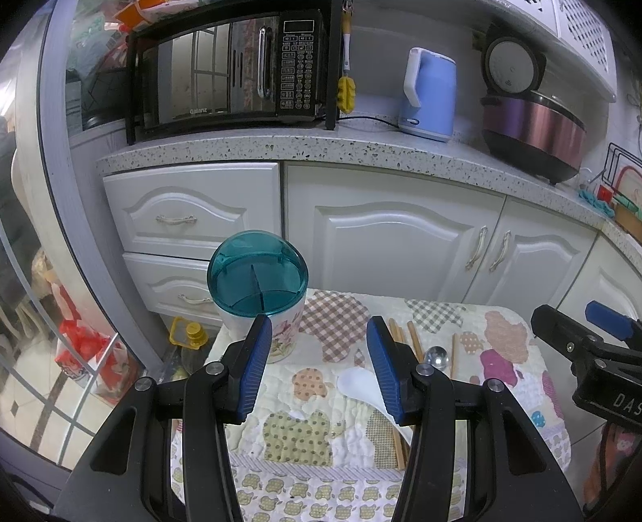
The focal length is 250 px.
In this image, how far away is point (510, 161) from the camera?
48.6 centimetres

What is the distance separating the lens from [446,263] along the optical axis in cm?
49.3

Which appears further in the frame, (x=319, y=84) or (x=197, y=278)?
(x=197, y=278)

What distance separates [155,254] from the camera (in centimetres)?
51.9

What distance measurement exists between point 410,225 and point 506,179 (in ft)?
0.712

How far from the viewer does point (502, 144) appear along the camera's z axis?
48.4 centimetres

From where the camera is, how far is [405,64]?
22.90 inches

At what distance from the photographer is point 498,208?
0.404 m

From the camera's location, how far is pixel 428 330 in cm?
38.0

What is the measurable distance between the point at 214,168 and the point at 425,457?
0.458m

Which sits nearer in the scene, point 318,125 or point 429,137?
point 318,125

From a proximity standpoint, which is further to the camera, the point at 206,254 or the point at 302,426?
the point at 206,254

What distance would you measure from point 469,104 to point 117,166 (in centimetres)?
104.7

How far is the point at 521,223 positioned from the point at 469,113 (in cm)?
49.5

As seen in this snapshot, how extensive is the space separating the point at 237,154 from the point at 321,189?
159mm

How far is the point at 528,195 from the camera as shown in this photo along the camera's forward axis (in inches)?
14.00

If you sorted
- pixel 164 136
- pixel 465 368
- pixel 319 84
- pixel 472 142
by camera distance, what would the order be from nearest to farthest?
pixel 465 368 → pixel 319 84 → pixel 164 136 → pixel 472 142

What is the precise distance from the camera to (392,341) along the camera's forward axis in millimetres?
97

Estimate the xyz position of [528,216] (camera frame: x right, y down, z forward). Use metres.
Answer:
(0.455, -0.099, 0.398)

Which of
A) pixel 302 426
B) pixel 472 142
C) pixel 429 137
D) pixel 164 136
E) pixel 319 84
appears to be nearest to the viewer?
pixel 302 426

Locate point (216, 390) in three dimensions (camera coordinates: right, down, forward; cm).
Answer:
(-3.4, 4.2, 6.9)

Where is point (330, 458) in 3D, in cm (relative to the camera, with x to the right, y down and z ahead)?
(1.2, 22.1, 21.5)

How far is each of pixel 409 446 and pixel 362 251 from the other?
36.3 cm
